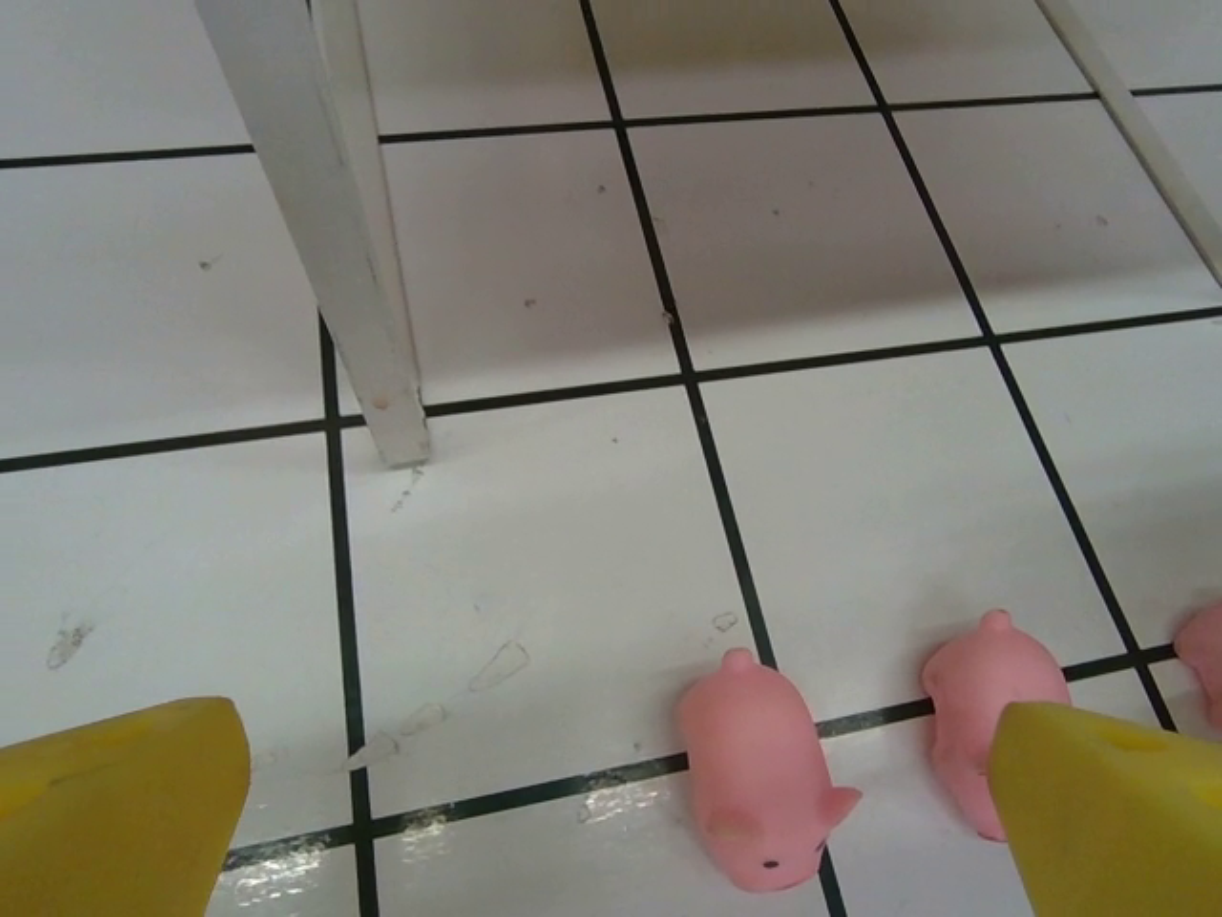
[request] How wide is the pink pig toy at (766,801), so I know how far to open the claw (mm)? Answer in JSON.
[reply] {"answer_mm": 30}
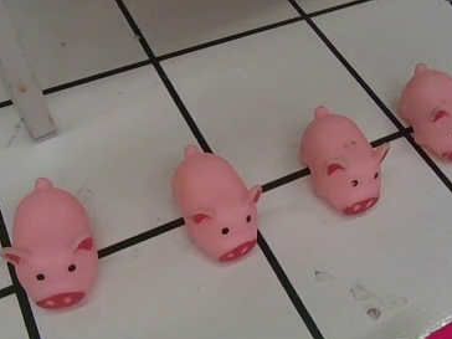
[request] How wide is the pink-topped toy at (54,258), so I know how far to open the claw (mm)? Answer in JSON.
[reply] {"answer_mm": 36}
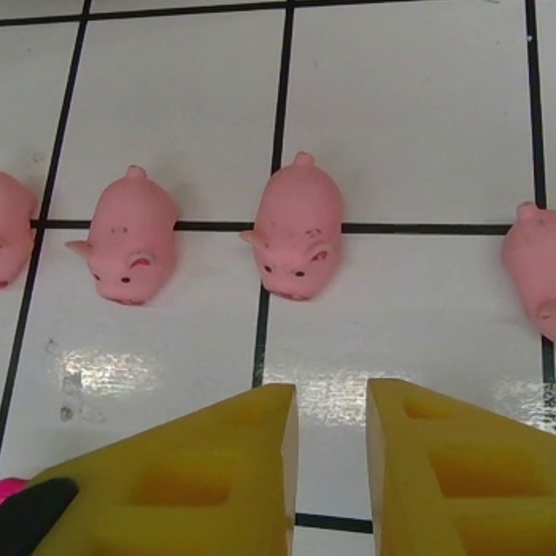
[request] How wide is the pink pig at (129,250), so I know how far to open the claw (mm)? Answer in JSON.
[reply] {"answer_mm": 39}
